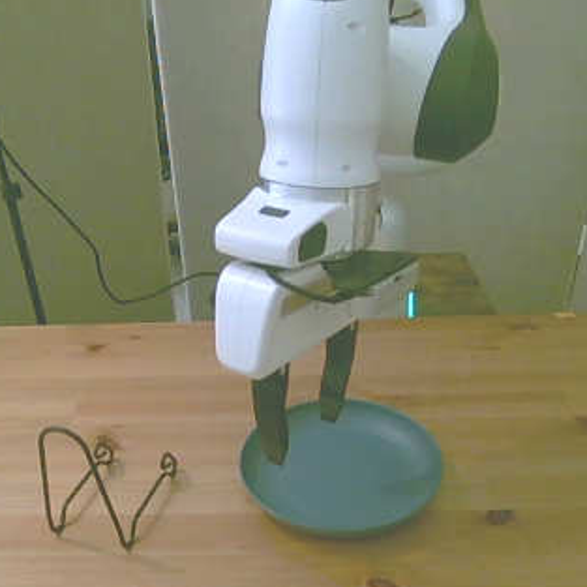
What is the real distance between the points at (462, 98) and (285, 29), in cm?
14.5
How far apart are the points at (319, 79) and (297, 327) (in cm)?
16.8
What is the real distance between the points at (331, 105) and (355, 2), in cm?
6.2
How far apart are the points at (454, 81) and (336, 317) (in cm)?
19.2
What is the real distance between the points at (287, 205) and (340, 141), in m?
0.054
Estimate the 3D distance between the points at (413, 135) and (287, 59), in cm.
13.2
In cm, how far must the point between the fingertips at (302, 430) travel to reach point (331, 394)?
4.4
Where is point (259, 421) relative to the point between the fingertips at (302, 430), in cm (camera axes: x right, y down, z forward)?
-3.7, -1.1, -4.8
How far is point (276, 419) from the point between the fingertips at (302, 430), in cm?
6.7
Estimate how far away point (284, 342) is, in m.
0.528
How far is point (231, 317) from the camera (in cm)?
50.1
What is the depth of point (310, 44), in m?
0.462
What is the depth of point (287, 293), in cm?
51.9
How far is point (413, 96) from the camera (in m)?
0.539
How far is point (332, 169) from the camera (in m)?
0.495
